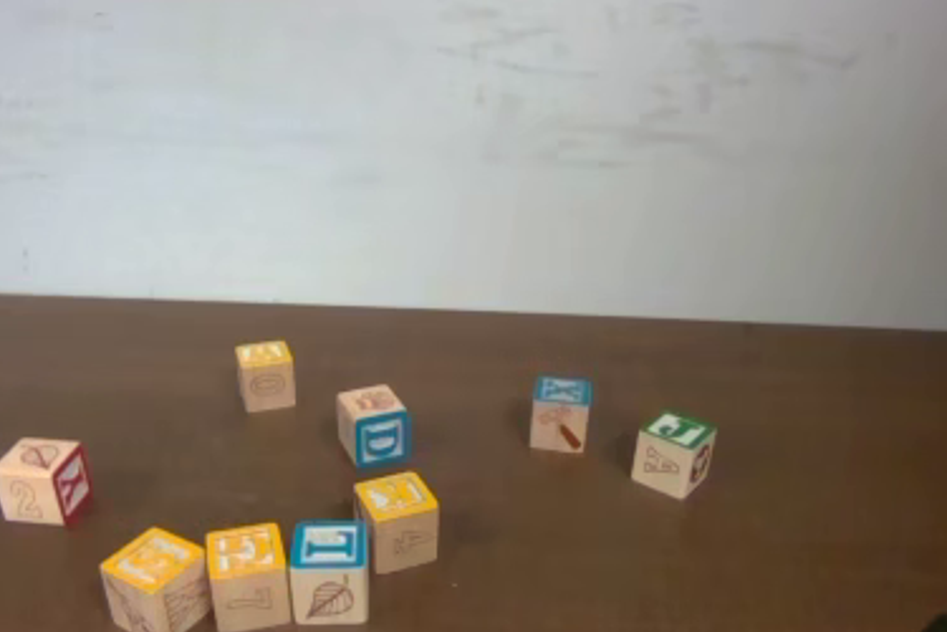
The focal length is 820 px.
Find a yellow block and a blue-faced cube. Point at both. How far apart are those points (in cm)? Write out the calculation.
Yellow block: pixel (160, 557), depth ≈ 33.2 cm
Blue-faced cube: pixel (372, 415), depth ≈ 43.5 cm
Difference across the image ≈ 9.7 cm
Depth difference = 43.5 − 33.2 = 10.3 cm
Straight-line distance = √(difference across the image² + depth difference²) = √(9.7² + 10.3²) = 14.1 cm
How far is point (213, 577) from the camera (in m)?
0.324
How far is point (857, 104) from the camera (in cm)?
55.0
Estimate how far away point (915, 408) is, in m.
0.511
